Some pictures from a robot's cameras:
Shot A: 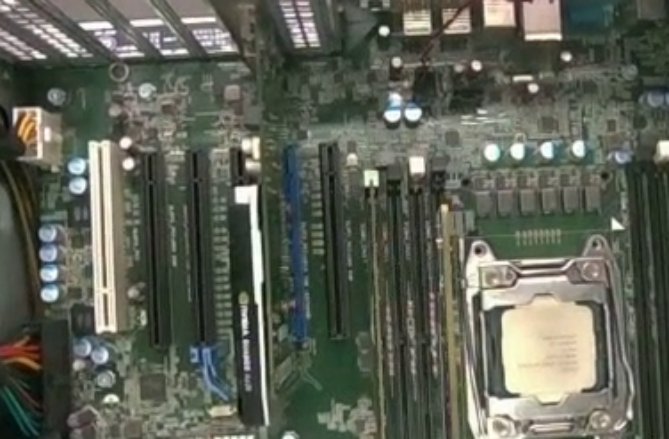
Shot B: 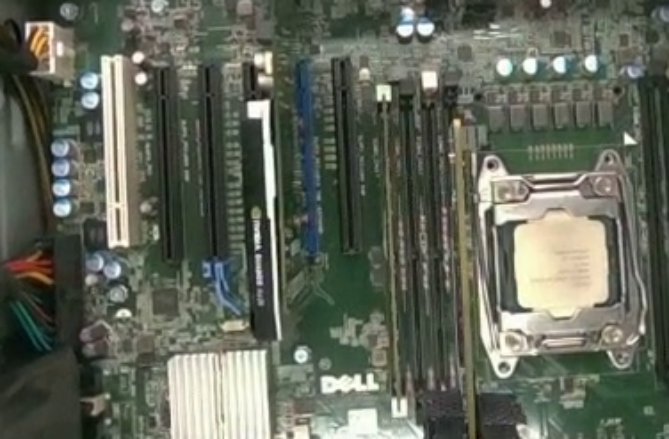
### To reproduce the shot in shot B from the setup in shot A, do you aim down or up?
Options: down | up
down

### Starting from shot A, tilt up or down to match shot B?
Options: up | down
down

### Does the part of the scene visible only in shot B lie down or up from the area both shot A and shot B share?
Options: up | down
down

